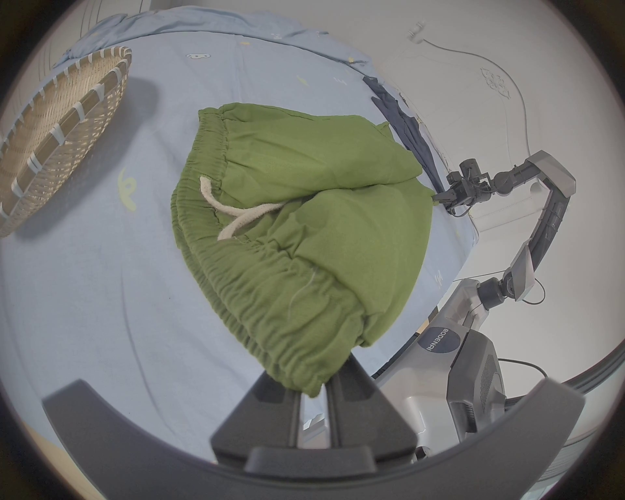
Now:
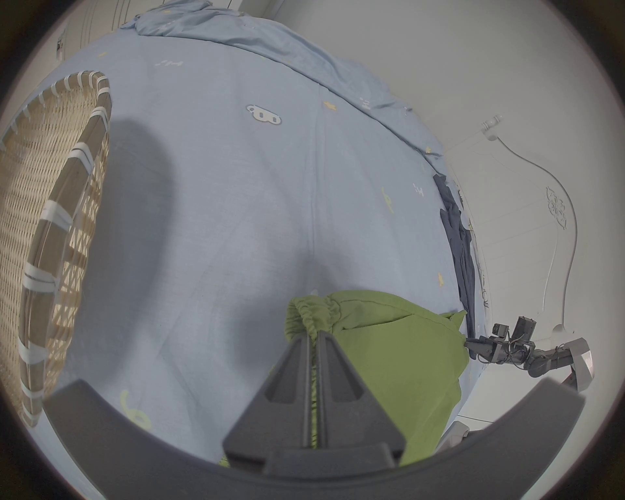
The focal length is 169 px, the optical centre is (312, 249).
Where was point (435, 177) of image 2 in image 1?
[364, 79]
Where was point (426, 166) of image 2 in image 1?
[352, 71]
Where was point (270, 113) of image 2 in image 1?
[201, 54]
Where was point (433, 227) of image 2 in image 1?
[362, 103]
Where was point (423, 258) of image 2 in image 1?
[350, 114]
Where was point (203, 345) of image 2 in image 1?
[180, 131]
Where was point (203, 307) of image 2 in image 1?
[180, 117]
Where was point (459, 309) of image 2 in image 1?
[414, 164]
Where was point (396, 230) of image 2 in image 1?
[314, 94]
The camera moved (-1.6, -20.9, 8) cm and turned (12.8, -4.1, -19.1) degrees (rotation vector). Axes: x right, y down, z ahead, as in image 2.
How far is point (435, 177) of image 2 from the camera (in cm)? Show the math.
Same point in image 1: (364, 79)
Lens distortion: too large to triangulate
Depth by eye ≈ 56.9 cm
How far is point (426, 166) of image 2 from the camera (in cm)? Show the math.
Same point in image 1: (352, 71)
Lens distortion: too large to triangulate
Depth by eye ≈ 55.9 cm
